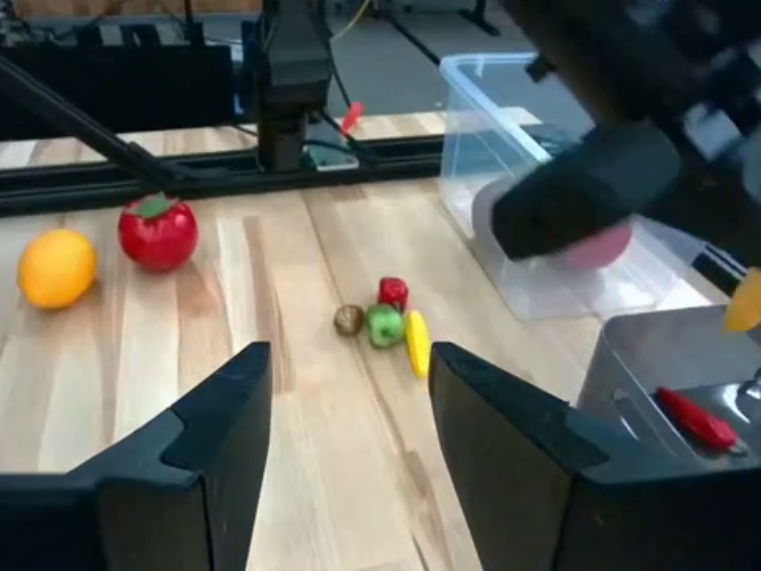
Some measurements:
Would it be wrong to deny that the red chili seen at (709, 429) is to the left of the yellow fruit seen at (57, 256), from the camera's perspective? No
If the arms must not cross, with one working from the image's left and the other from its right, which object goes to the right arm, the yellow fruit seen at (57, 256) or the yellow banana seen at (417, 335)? The yellow banana
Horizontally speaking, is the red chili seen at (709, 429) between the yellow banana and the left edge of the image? No
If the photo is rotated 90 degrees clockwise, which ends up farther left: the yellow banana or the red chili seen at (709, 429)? The red chili
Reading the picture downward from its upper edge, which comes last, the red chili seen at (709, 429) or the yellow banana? The red chili
